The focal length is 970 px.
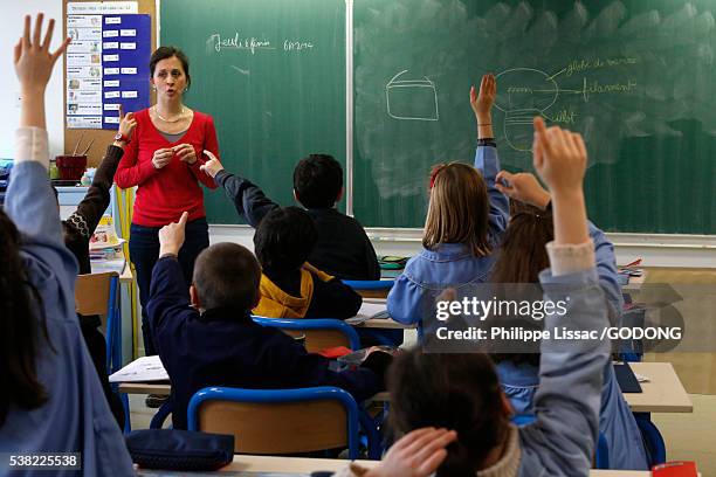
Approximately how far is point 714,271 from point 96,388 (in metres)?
4.68

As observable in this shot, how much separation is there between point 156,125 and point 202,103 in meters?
1.34

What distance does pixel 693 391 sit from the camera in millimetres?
5453

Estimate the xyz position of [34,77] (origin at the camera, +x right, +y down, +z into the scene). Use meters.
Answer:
(-0.54, -0.27, 1.61)

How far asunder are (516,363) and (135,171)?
2.81m

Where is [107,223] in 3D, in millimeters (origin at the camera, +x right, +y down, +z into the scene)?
(-1349, -79, 5230)

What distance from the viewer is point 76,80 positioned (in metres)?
6.53

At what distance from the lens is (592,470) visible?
2.00 m

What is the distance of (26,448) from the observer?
1521mm

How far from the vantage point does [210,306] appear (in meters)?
2.52

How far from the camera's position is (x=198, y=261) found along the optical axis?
8.43ft

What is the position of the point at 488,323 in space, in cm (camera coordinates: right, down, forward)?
(35, 23, 262)

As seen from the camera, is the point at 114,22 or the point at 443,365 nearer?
the point at 443,365

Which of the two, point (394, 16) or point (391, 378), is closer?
point (391, 378)

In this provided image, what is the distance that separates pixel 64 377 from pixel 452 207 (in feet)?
6.24

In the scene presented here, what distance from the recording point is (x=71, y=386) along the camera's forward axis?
156 centimetres

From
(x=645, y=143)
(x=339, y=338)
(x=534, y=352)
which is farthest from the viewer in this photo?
(x=645, y=143)

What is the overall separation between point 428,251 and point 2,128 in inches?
175

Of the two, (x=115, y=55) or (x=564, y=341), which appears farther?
(x=115, y=55)

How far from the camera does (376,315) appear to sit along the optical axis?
378 centimetres

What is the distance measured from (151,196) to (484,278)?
215 cm

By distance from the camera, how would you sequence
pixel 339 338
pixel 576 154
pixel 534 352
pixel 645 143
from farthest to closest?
pixel 645 143, pixel 339 338, pixel 534 352, pixel 576 154

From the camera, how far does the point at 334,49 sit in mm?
5949
